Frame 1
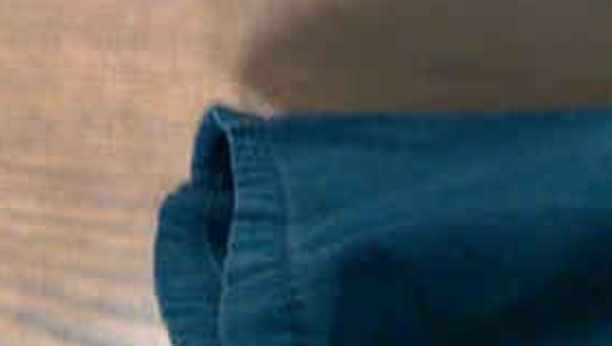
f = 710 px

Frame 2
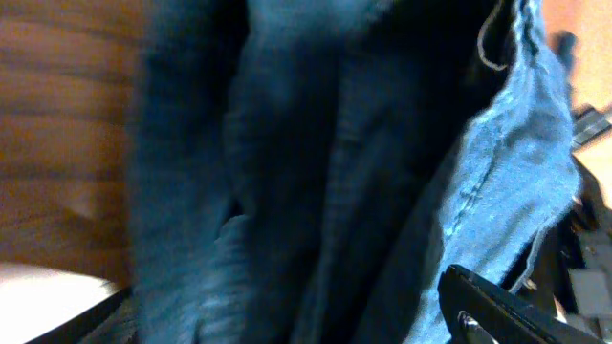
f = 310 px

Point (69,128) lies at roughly 7.3 cm from the camera.
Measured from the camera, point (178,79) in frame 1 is 32.1 cm away.
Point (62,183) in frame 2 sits 7.4 cm from the camera.
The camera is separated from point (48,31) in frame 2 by 6.8 cm.
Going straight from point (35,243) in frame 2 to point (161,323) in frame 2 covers 3.7 cm.
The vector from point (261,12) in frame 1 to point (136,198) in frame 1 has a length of 10.1 cm.
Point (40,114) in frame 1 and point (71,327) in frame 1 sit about 9.9 cm from each other.
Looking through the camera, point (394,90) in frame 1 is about 31.5 cm away.
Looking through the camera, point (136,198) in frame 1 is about 32.0 cm away.
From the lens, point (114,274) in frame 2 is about 8.5 cm away.
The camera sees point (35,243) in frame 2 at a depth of 7.2 cm.
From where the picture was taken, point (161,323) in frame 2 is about 8.7 cm away.
